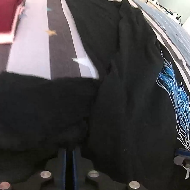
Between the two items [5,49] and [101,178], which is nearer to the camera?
[101,178]

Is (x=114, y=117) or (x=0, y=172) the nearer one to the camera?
(x=0, y=172)

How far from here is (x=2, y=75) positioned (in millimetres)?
117

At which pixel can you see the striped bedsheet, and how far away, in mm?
(38,43), 159 mm

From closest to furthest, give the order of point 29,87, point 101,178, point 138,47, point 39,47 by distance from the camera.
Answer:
point 101,178 < point 29,87 < point 39,47 < point 138,47

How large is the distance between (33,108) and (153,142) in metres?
0.142

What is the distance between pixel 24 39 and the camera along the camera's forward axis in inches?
6.12

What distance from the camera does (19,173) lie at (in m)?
0.077

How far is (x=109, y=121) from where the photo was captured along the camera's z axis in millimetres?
128

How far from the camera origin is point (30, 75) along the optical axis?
12.7 centimetres

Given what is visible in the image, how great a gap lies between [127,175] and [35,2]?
344mm

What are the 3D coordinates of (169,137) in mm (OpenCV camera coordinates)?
(112, 55, 165)

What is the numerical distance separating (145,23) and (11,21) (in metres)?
0.355

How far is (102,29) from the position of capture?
224mm

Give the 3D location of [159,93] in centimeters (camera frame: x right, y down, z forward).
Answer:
(10.2, -0.6, 19.5)

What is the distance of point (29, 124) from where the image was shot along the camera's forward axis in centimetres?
10.1

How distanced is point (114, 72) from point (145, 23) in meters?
0.297

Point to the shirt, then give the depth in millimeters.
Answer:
(126,79), 171 millimeters

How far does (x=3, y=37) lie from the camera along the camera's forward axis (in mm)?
140
